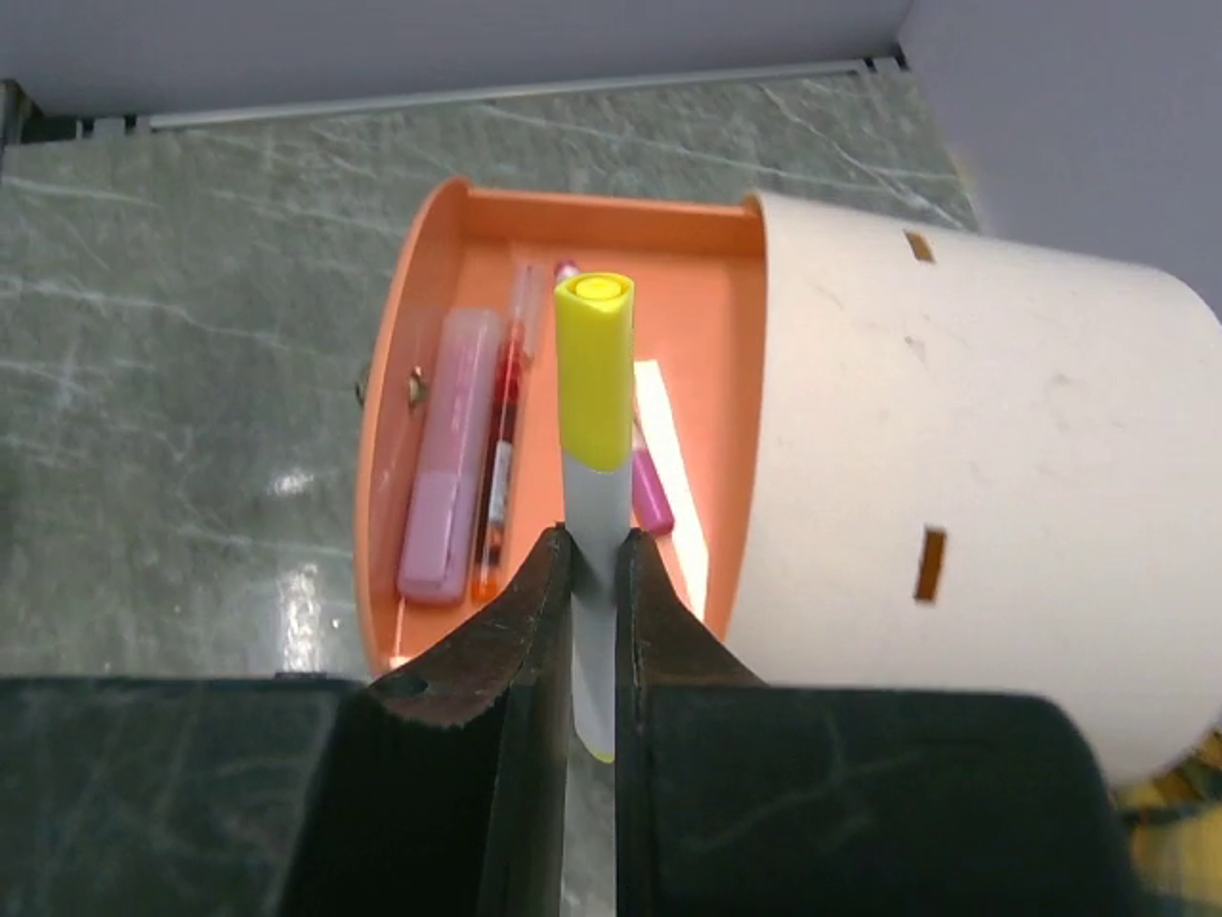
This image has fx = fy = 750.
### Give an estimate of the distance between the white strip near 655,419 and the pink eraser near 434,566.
9.9 centimeters

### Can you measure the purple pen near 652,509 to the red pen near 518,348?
8.6 centimeters

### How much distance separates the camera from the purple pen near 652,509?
27.4 centimeters

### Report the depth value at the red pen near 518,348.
30.2 centimeters

